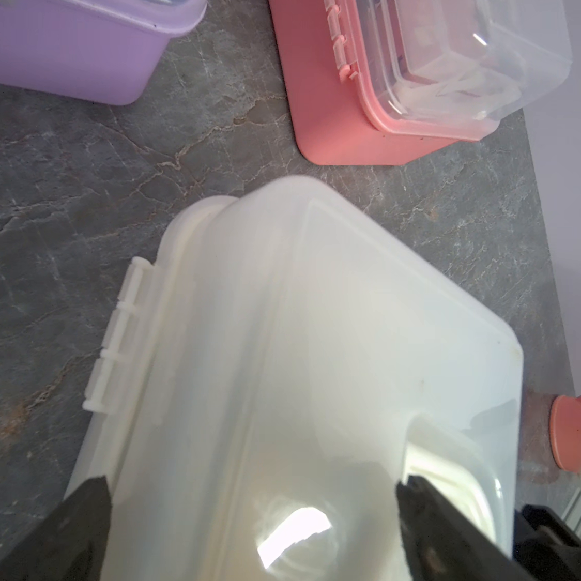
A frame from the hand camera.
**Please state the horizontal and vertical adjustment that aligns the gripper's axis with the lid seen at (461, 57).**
111 mm right / 113 mm up

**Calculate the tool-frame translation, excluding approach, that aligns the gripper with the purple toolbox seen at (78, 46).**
69 mm left / 111 mm up

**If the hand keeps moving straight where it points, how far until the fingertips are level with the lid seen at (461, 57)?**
approximately 153 mm

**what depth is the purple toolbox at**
approximately 142 mm

